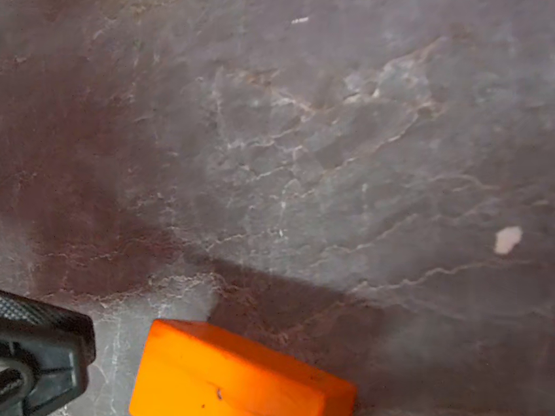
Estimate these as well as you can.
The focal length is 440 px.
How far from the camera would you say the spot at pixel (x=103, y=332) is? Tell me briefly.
179 millimetres, roughly.
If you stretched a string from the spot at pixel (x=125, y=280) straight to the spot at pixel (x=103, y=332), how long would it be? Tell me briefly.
About 23 millimetres.
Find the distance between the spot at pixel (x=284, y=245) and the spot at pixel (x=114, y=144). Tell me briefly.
98 millimetres or so.
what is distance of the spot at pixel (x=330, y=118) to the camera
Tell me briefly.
Maybe 154 millimetres.
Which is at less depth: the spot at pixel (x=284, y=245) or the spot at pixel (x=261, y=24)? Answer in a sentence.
The spot at pixel (x=284, y=245) is closer to the camera.
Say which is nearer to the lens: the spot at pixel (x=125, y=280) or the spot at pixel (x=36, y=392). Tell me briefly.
Should be the spot at pixel (x=36, y=392).
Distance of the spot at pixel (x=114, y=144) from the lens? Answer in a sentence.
The depth is 199 millimetres.
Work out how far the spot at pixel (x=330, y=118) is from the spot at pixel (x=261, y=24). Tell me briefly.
Looks like 48 millimetres.
